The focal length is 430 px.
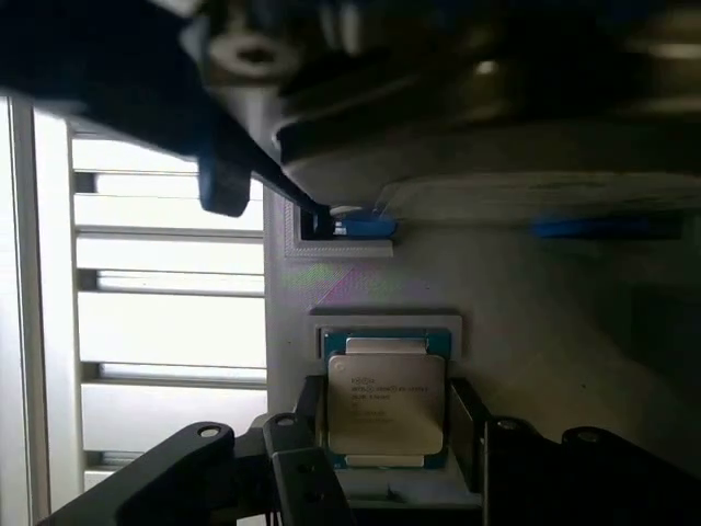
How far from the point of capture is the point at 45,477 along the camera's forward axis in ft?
0.618

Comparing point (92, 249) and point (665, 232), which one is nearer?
point (665, 232)

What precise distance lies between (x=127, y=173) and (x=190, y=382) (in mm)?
90

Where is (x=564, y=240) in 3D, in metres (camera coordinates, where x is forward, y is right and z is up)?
(0.165, 0.083, 0.011)

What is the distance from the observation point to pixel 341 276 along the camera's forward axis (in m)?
0.168

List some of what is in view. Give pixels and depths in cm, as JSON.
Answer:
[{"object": "cpu", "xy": [385, 400], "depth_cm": 14.5}]

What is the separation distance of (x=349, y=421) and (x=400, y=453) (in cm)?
2.0

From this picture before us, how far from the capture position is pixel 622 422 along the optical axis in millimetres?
171

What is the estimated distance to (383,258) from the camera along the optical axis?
0.549ft

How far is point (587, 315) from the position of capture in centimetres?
16.7

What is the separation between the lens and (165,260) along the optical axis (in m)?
0.177

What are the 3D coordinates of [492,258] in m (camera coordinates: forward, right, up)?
(0.167, 0.055, 0.004)

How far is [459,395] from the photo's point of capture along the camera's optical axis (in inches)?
5.33

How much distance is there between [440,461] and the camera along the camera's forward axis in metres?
0.149

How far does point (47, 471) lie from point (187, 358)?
0.277ft

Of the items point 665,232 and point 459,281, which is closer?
point 665,232

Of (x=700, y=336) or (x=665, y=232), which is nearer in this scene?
(x=665, y=232)

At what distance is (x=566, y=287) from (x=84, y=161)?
19.9 cm
